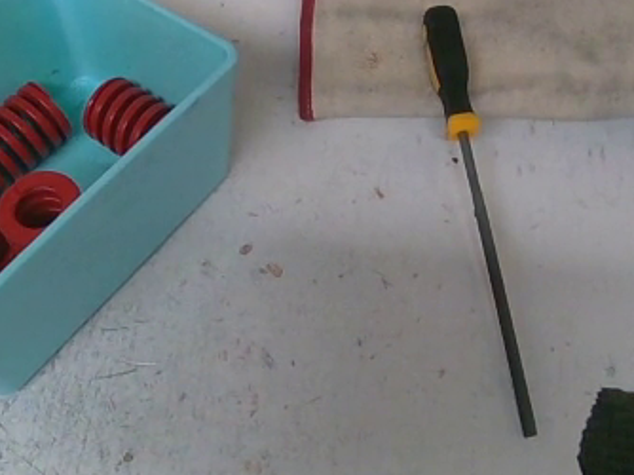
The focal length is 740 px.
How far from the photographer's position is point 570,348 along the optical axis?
28.0cm

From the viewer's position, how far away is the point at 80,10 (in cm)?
29.7

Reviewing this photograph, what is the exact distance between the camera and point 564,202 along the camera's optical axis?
31.1 cm

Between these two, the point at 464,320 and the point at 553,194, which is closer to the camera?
the point at 464,320

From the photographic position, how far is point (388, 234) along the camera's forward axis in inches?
11.85

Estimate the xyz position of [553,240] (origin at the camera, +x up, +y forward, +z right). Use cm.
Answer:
(0.0, 30.2, 9.1)

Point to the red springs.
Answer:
(4, 177)

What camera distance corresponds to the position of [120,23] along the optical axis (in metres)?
0.285

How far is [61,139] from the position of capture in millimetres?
310

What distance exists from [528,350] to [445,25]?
0.443 ft

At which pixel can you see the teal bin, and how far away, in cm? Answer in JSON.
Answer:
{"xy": [112, 246], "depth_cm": 25.5}

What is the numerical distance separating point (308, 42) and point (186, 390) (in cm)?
16.1

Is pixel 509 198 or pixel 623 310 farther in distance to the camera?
pixel 509 198

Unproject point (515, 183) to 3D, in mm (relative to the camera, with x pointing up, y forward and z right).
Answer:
(23, 314, 80)

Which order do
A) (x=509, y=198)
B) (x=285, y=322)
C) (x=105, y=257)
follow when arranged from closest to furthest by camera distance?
1. (x=105, y=257)
2. (x=285, y=322)
3. (x=509, y=198)

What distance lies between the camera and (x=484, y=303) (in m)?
0.288

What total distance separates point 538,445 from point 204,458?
0.369ft

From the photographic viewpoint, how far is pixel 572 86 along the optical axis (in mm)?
316

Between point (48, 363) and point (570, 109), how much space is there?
23.3 cm
